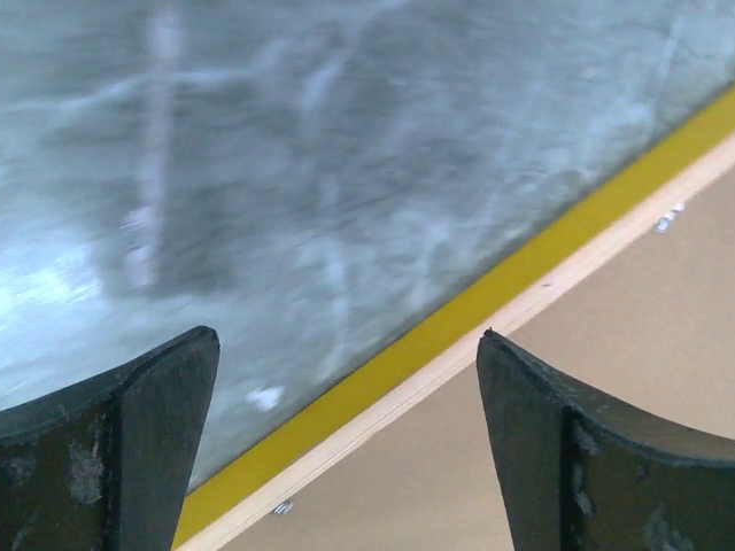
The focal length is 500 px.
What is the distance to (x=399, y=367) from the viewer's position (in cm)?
19.8

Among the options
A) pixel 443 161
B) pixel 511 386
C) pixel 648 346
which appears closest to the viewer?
pixel 511 386

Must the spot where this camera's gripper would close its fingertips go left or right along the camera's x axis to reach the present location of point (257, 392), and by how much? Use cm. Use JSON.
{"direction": "left", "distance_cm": 3.5}

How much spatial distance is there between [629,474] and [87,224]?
143mm

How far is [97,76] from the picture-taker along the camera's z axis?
12.4 centimetres

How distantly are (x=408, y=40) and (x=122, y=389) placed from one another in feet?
0.397

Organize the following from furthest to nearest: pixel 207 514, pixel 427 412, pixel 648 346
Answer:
pixel 648 346, pixel 427 412, pixel 207 514

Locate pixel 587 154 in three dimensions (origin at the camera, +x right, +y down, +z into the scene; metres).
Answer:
(0.084, -0.046, 0.190)

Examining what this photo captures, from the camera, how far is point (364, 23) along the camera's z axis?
140 mm

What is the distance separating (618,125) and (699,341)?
14.6 centimetres

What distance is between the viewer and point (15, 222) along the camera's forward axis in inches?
5.26

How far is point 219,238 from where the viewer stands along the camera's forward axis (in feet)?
0.510

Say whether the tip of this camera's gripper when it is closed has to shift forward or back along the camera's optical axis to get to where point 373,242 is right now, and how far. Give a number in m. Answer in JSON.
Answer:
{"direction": "forward", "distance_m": 0.027}

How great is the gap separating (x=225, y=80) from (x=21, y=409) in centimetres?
9.4

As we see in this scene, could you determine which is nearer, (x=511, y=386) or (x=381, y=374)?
(x=511, y=386)

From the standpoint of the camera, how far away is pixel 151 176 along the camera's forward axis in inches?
5.52

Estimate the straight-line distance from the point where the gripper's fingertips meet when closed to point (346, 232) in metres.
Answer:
0.039

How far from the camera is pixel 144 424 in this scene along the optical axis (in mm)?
100

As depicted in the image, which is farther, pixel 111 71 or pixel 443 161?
pixel 443 161

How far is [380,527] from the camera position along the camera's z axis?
24.8 cm

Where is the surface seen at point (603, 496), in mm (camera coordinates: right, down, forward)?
(34, 32, 71)

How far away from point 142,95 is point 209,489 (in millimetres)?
151

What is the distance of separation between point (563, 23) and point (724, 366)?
9.20 inches

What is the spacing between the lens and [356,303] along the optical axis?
18.6 cm

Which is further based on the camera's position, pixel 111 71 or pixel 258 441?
pixel 258 441

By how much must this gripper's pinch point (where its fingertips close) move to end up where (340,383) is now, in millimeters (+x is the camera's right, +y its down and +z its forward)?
(-4, 26, 53)

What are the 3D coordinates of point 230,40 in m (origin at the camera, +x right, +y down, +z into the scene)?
(-0.036, -0.062, 0.131)
